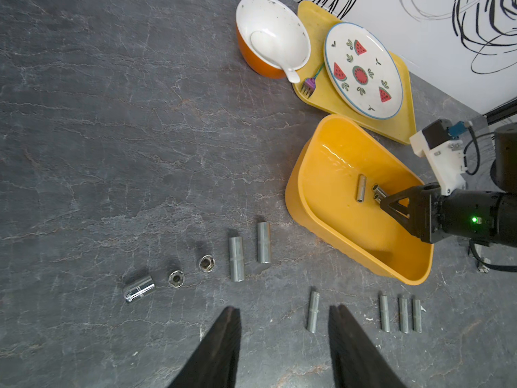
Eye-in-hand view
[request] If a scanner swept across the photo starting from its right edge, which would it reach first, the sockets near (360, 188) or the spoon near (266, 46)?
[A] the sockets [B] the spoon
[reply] A
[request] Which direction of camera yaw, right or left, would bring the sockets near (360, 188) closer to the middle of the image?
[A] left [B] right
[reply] B
